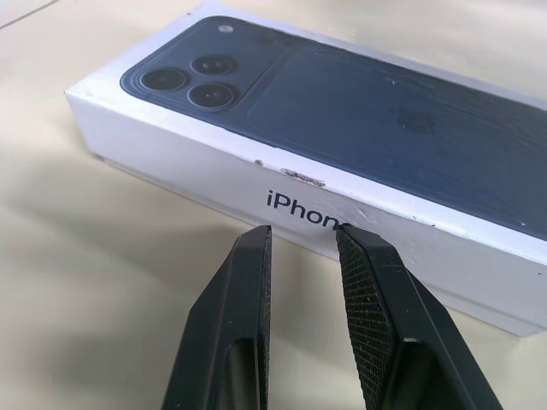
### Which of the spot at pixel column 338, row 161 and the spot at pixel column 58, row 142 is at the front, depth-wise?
the spot at pixel column 338, row 161

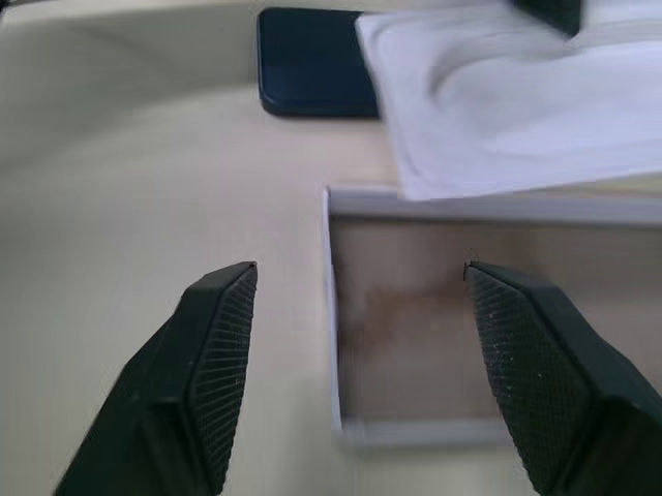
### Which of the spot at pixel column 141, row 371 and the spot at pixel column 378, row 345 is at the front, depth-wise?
the spot at pixel column 141, row 371

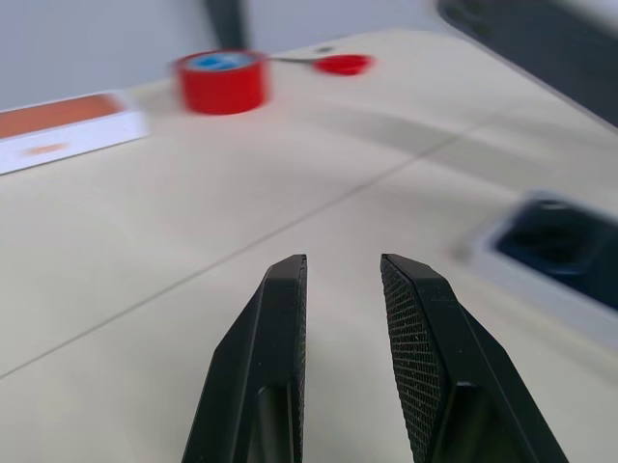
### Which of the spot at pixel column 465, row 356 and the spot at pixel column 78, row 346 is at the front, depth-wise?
the spot at pixel column 465, row 356

